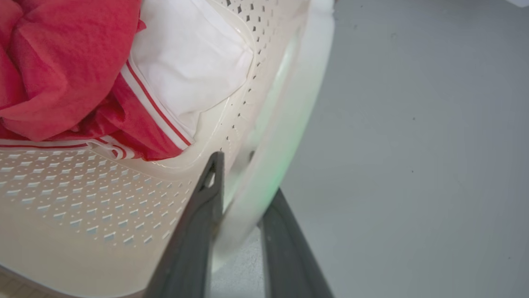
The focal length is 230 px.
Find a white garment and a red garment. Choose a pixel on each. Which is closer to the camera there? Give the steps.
White garment: at (180, 53), depth ≈ 22.3 cm
Red garment: at (58, 25), depth ≈ 16.9 cm
Compare the depths: 16.9 < 22.3
Closer: red garment
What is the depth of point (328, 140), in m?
0.259
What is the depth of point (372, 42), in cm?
24.4
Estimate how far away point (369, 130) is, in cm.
25.3
